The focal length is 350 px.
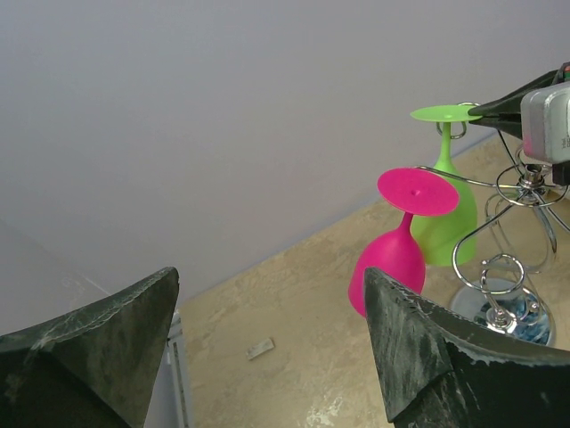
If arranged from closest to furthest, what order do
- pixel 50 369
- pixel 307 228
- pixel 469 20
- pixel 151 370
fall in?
pixel 50 369, pixel 151 370, pixel 469 20, pixel 307 228

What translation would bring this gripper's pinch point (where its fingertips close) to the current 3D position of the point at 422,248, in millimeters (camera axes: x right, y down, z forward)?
(161, 11, 248)

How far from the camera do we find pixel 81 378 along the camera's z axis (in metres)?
0.08

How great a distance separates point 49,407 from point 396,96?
69.2cm

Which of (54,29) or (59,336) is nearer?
(59,336)

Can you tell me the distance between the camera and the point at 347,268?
2.313 feet

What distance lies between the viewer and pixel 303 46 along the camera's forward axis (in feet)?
1.77

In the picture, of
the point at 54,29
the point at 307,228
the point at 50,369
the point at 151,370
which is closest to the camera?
the point at 50,369

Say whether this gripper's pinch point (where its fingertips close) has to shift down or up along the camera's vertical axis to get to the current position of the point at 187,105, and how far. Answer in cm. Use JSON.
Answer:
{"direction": "up", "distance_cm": 19.7}

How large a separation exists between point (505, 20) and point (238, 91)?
0.52 m

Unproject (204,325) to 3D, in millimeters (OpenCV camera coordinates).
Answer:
(-182, 232, 739)

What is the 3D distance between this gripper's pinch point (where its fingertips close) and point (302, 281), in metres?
0.59

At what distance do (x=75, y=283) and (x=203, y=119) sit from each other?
14.74 inches

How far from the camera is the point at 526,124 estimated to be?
0.22 m

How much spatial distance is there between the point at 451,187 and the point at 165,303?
0.29 m

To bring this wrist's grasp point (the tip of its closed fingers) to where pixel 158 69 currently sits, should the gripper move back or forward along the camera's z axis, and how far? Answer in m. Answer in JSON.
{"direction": "forward", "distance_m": 0.339}

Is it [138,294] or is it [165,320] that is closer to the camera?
[138,294]

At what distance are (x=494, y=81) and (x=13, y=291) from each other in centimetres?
93.5

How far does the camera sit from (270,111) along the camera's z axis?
58.6 cm

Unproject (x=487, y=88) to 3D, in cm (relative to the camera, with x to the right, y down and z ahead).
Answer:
(41.6, -26.9, 72.0)

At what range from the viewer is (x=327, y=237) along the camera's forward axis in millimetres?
772

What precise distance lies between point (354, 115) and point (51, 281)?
59.8 centimetres

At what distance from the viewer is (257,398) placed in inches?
23.82

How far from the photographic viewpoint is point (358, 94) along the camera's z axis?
62.4 cm

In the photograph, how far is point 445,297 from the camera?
601mm

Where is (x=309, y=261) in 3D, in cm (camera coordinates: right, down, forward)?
(4.3, 9.6, 74.8)

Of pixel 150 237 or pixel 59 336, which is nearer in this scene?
pixel 59 336
